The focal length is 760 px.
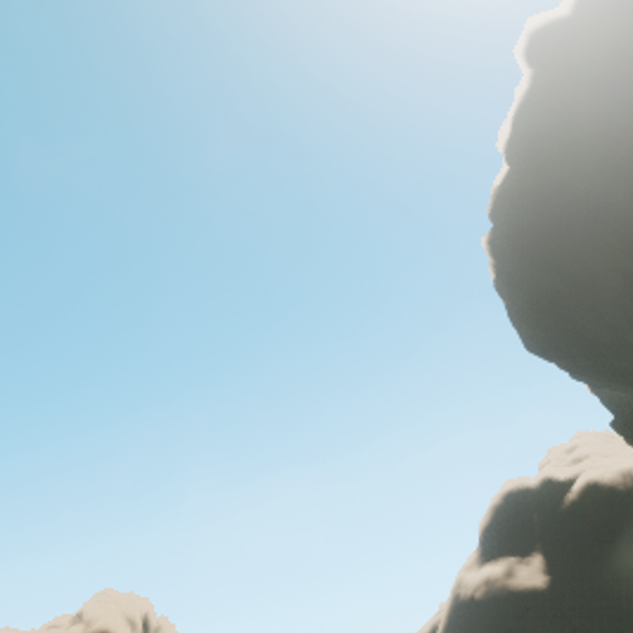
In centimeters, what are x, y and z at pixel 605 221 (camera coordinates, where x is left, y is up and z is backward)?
(-1144, 383, -3583)

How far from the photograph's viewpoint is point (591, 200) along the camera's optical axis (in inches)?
1455

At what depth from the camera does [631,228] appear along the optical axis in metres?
35.2

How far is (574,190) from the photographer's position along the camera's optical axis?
38.4 meters

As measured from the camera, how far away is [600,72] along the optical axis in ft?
122

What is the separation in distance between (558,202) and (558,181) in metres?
0.98

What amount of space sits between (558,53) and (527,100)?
274 cm

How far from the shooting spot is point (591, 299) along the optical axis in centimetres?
3930

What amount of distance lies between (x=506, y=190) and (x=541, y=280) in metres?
5.23

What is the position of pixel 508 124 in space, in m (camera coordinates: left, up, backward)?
(-8.85, 9.50, -41.93)

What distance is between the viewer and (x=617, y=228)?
35420 mm

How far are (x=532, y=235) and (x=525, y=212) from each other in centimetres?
129

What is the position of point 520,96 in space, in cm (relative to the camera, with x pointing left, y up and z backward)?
(-900, 1042, -4022)

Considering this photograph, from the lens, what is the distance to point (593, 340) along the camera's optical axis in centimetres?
4116

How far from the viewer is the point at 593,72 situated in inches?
1478

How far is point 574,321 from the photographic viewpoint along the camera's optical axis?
40.9 meters
